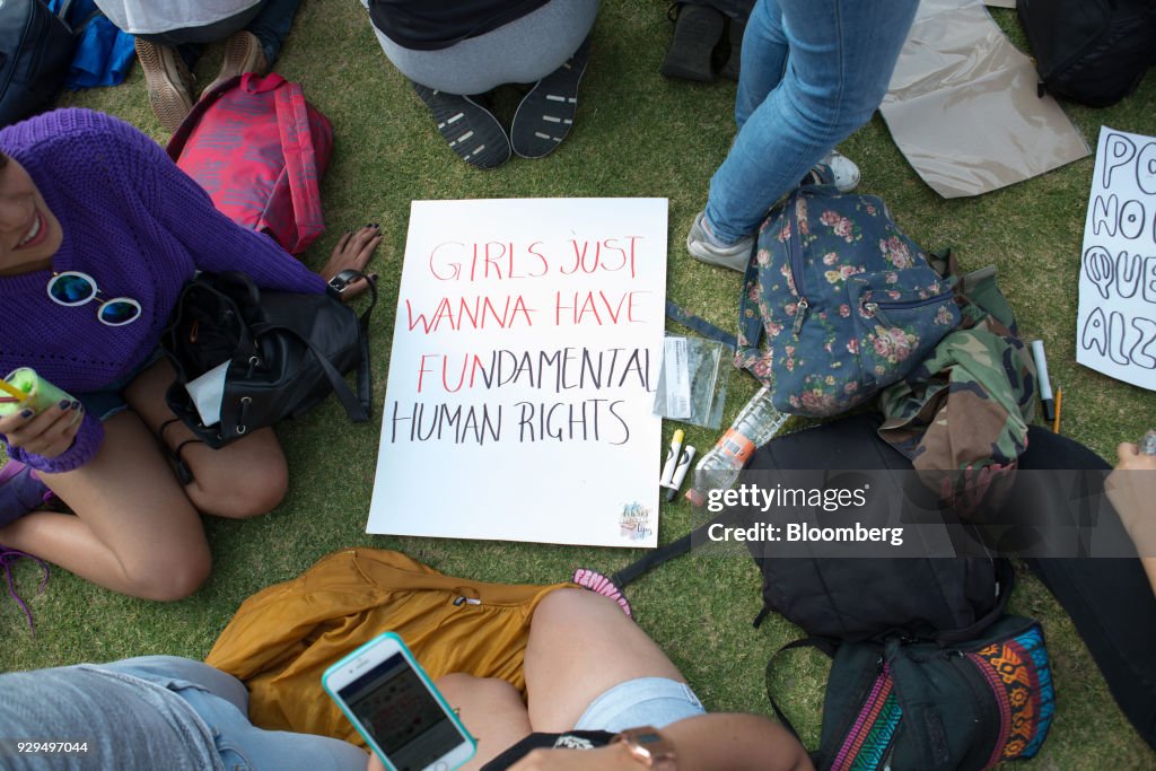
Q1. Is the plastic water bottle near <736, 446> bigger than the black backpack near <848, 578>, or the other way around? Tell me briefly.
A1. Looks like the black backpack.

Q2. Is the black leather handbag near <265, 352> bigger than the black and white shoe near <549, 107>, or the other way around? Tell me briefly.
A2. Looks like the black leather handbag.

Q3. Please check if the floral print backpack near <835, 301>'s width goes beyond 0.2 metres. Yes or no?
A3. Yes

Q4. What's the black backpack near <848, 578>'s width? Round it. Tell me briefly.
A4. I'd estimate 0.3 metres.

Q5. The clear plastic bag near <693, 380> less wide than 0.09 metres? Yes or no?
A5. No

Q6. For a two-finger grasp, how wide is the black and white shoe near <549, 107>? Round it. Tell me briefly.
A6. It's about 0.1 metres across.

